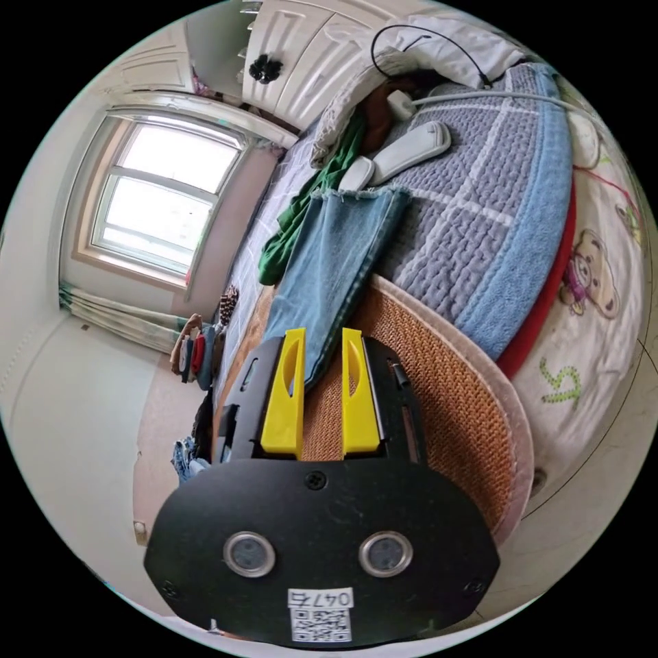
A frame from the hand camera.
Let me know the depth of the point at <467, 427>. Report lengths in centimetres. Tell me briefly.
Looking through the camera, the point at <467, 427> is about 14.9 cm away.

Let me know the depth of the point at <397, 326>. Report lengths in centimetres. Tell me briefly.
Looking through the camera, the point at <397, 326> is about 25.7 cm away.

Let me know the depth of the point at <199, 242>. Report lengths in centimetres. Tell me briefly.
Looking through the camera, the point at <199, 242> is about 243.1 cm away.

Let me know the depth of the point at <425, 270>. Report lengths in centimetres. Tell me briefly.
Looking through the camera, the point at <425, 270> is about 23.9 cm away.

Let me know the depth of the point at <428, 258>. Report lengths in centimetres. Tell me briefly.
Looking through the camera, the point at <428, 258> is about 23.9 cm away.

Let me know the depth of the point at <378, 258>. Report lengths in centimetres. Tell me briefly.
Looking through the camera, the point at <378, 258> is about 28.8 cm away.

